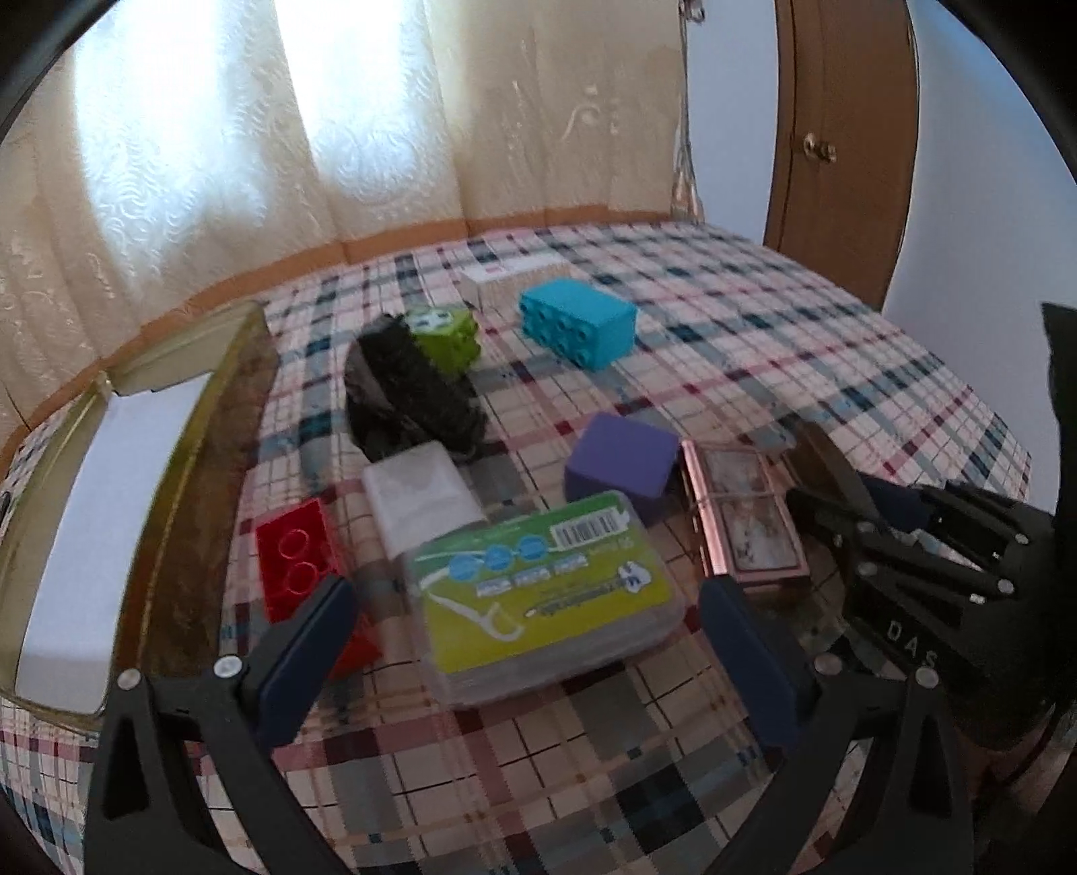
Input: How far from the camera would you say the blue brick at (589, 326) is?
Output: roughly 21.9 centimetres
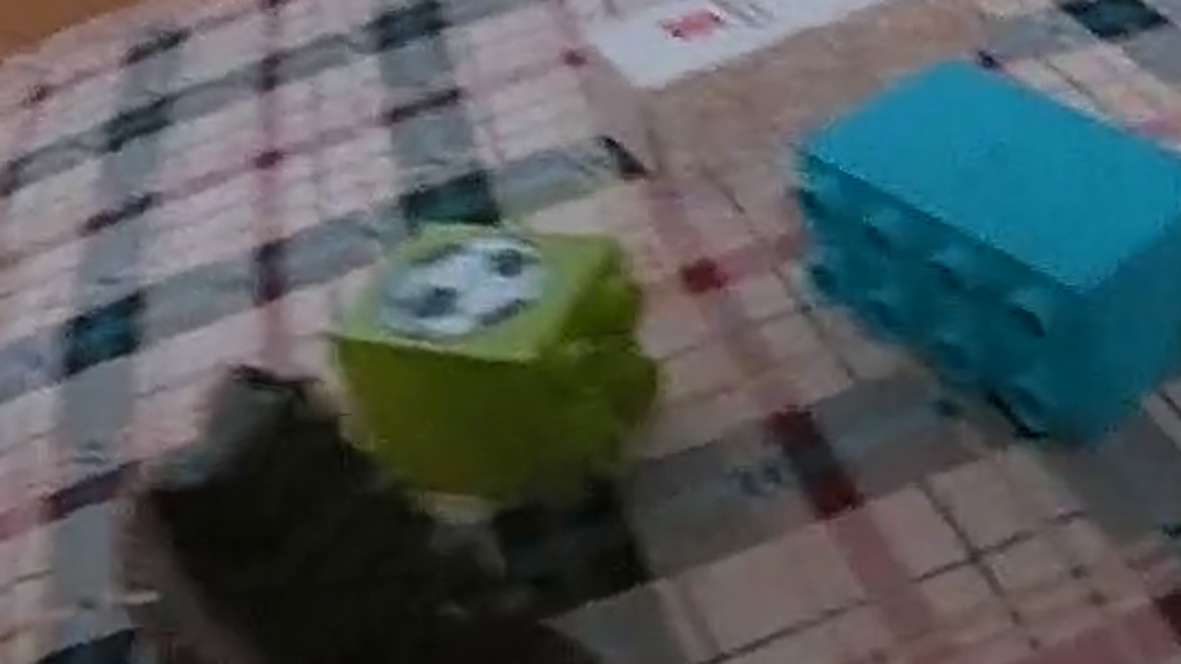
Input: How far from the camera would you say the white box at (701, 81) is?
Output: roughly 26.2 centimetres
